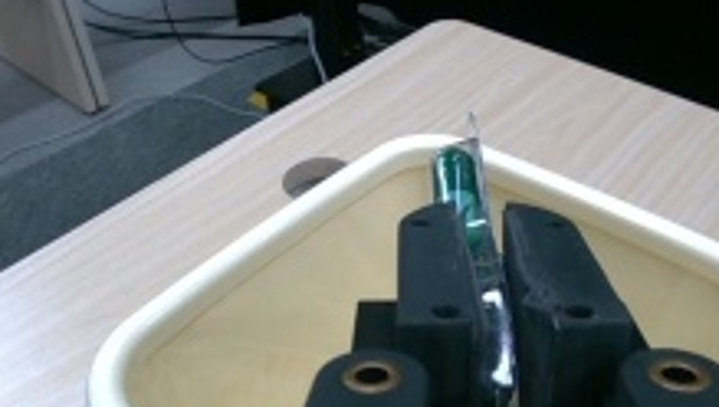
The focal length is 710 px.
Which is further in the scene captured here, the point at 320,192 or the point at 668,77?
the point at 668,77

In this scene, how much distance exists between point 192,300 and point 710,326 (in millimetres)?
162

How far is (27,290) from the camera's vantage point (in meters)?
0.421

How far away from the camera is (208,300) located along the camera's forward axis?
209 mm

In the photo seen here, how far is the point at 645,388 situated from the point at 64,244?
17.16 inches

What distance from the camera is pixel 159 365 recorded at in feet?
0.664

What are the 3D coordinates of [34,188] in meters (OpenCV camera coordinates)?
(-0.677, -0.030, 1.554)

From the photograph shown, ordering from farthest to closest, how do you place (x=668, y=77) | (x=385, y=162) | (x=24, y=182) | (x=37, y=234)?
(x=24, y=182) → (x=37, y=234) → (x=668, y=77) → (x=385, y=162)

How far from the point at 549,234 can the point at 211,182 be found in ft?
1.340

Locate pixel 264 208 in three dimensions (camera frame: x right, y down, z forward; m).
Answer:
(-0.060, 0.003, 0.464)

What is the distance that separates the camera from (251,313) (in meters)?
0.230

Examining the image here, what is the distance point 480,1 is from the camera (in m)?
1.365

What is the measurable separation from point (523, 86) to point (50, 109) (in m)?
1.517

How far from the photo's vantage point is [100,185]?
154.8 centimetres

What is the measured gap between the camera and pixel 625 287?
0.779 feet

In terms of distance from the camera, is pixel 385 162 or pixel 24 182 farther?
pixel 24 182

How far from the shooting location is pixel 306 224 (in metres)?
0.232

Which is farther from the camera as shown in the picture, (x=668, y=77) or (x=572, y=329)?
(x=668, y=77)

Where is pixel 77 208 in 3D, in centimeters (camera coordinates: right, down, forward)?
(-56.8, 1.1, 149.5)

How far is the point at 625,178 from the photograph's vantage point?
0.464m

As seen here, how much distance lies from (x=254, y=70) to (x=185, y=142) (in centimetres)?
33.2

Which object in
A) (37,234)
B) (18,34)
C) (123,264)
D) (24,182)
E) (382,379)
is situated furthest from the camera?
(18,34)

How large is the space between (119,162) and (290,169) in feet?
3.991
